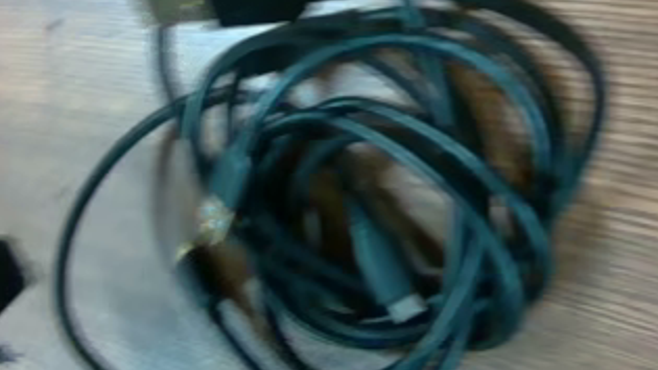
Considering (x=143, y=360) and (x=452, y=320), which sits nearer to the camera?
(x=452, y=320)

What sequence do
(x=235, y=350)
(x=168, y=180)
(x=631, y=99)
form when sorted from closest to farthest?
(x=631, y=99)
(x=235, y=350)
(x=168, y=180)

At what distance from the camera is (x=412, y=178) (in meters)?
0.224

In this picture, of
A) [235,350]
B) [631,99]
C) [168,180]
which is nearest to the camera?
[631,99]

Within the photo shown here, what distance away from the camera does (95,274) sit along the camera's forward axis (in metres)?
0.304

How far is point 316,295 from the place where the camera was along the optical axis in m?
0.226

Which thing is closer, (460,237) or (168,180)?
(460,237)

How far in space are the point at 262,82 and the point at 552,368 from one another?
13.3 cm

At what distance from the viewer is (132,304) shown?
0.964 ft

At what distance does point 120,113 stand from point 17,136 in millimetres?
69

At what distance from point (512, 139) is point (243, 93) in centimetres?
9.1

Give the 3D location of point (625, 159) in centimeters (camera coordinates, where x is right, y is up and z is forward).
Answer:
(8.4, 0.7, 19.1)

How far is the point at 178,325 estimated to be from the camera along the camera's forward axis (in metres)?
0.282

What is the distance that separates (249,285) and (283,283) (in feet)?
0.118

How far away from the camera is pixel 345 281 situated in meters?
0.221

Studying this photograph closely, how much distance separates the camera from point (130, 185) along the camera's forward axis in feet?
0.942

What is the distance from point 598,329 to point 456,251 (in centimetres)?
5.0

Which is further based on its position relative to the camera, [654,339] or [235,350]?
[235,350]

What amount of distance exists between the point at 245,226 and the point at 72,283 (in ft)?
0.435

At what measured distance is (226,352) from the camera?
0.271 m

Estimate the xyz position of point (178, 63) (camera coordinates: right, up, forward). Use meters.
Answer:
(-0.059, 0.048, 0.267)

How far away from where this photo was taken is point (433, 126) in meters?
0.195

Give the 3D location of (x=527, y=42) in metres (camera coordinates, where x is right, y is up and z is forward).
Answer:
(0.059, 0.042, 0.201)
